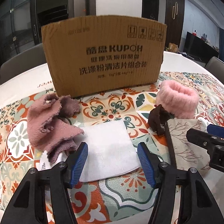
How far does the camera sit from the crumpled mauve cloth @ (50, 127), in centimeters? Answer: Depth: 12 centimeters.
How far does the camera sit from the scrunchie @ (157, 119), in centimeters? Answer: Depth: 14 centimeters.
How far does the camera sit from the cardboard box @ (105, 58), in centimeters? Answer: Depth: 16 centimeters.
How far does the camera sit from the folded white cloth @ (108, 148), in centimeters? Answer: Depth: 13 centimeters.
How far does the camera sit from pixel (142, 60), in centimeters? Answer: Depth: 19 centimeters.
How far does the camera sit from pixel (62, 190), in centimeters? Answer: Depth: 5 centimeters.
